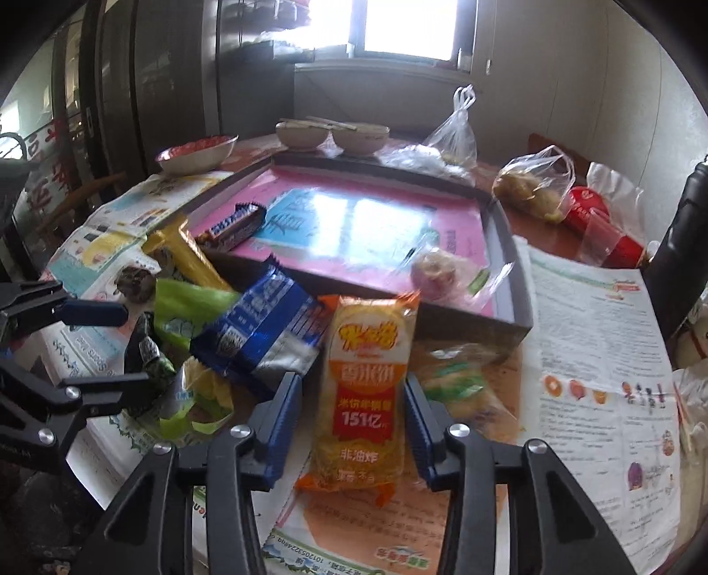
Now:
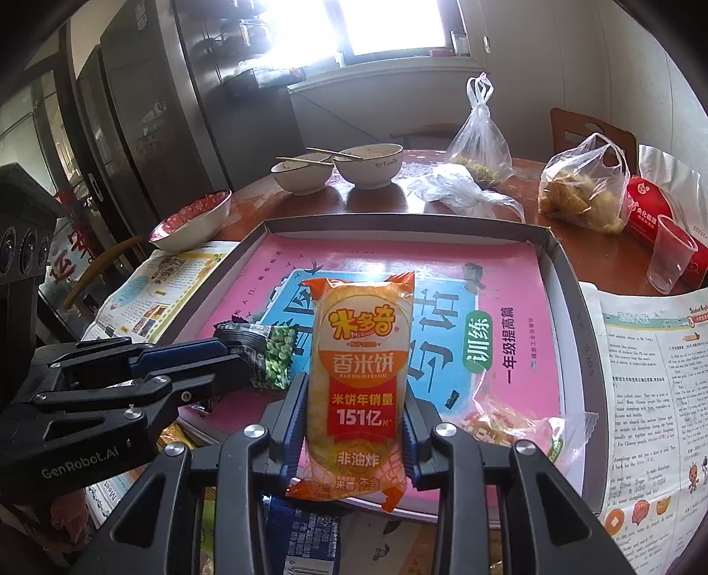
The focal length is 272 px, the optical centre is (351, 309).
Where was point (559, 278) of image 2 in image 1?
[496, 226]
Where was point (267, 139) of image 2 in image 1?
[264, 106]
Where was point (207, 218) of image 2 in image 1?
[214, 151]
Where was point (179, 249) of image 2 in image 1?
[181, 173]
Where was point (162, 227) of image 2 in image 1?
[168, 152]
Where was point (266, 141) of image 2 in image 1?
[262, 108]
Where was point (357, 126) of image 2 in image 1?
[348, 113]
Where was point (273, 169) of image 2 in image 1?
[278, 125]
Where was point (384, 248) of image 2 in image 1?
[361, 188]
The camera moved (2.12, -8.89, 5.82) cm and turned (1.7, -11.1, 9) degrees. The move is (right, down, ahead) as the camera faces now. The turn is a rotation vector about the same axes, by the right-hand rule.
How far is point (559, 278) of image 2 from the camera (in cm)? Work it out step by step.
In image 1: (496, 226)
Lens distortion: too large to triangulate
Depth by eye ≈ 16.6 cm
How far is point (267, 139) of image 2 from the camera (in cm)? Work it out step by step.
In image 1: (264, 106)
Lens distortion: too large to triangulate
Depth by eye ≈ 92.5 cm
